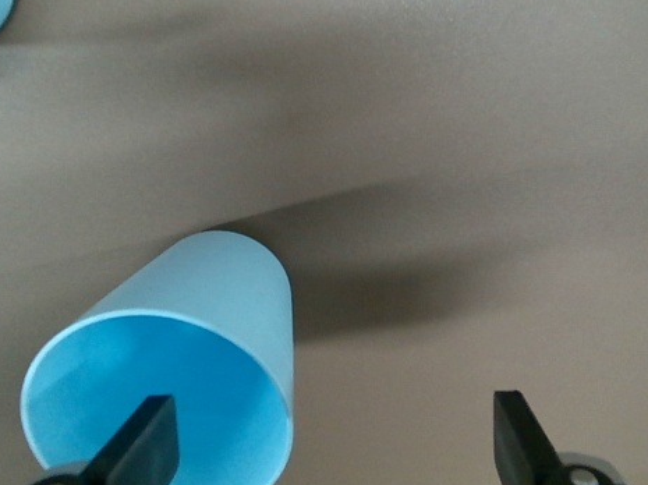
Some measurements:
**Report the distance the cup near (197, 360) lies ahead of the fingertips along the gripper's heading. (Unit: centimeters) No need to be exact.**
6

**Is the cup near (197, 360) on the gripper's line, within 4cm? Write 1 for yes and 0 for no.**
0

